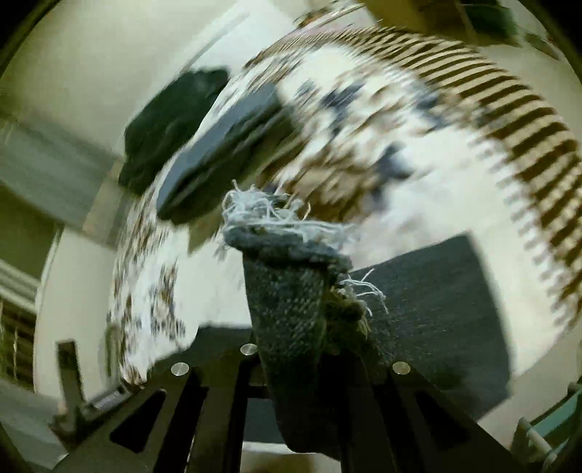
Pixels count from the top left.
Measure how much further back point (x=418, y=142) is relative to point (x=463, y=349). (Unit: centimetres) 9.4
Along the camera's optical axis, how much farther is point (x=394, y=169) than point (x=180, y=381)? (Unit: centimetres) 19.4
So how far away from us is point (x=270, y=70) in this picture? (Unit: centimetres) 74.5
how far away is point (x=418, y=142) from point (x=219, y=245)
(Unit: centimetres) 39.3
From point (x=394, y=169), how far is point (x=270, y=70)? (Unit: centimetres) 85.7
